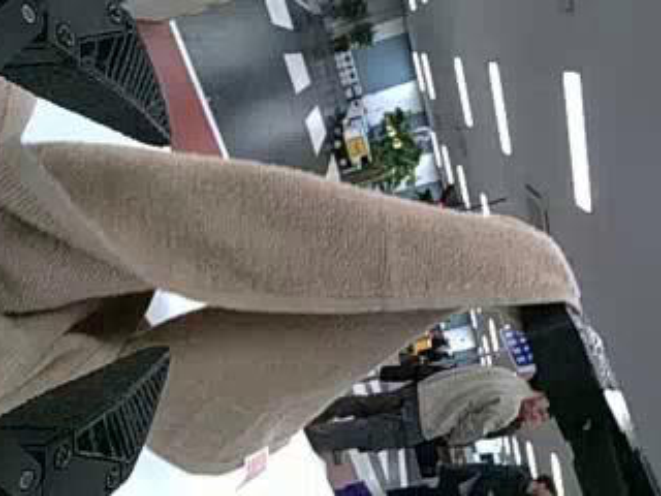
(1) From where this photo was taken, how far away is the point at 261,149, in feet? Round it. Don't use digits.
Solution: Thirteen feet.
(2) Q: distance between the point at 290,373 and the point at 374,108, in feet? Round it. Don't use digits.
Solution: Twenty-nine feet.
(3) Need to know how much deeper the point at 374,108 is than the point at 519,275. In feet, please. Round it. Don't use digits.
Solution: Twenty-eight feet.
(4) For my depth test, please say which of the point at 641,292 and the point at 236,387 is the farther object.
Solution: The point at 641,292.
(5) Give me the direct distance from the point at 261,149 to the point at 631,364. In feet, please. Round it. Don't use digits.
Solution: Thirteen feet.
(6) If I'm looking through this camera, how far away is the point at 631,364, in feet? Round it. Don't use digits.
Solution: Thirteen feet.
